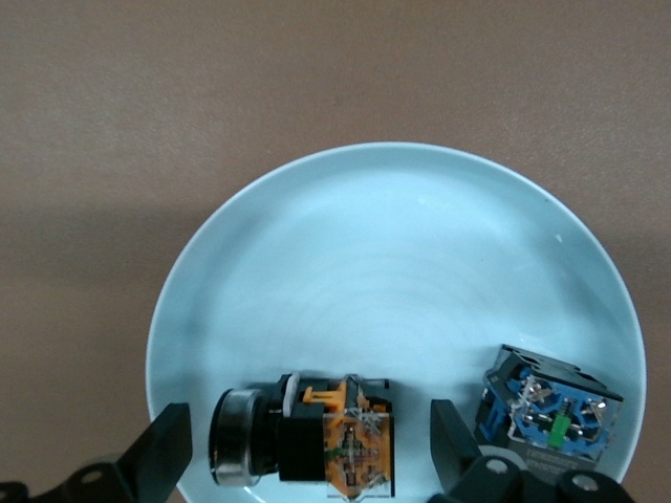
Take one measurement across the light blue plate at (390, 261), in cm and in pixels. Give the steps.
Real size ≈ 17.5 cm
Opposite edges: (152, 322), (636, 322)
Size in pixels = 636 − 152 = 484 px
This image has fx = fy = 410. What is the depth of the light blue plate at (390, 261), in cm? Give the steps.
Distance from the camera = focal length × real size ÷ size in pixels = 410 × 17.5 ÷ 484 = 14.8 cm
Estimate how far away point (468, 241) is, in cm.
15.6
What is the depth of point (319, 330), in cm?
16.6
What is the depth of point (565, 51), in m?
0.146
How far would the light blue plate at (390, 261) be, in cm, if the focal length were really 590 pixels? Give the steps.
Distance from the camera = focal length × real size ÷ size in pixels = 590 × 17.5 ÷ 484 = 21.3 cm
